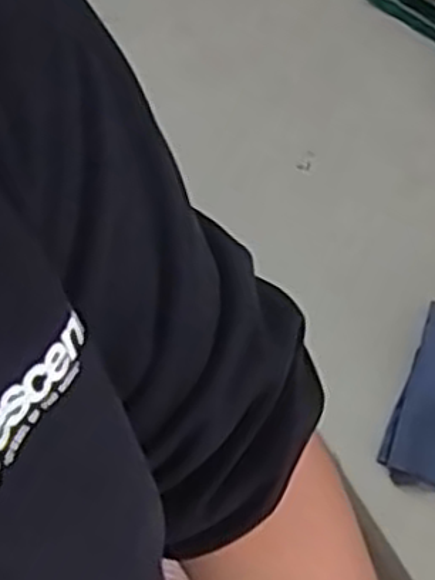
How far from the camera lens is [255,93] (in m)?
0.900

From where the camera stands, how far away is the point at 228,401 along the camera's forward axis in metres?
0.366

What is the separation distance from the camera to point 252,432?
374 mm

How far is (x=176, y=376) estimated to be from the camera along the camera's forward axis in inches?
13.70

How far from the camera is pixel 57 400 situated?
26.2 centimetres

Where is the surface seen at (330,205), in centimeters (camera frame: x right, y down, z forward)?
(11.0, -8.2, 85.9)

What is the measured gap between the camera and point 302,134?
88.9 centimetres

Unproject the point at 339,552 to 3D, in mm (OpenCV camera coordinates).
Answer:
(60, 125, 444)

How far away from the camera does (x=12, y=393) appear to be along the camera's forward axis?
0.251 metres

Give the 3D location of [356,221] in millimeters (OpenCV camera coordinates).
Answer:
(134, -66, 850)

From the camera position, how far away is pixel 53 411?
0.857ft

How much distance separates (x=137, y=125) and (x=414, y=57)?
723 millimetres

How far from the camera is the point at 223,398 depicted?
14.40 inches
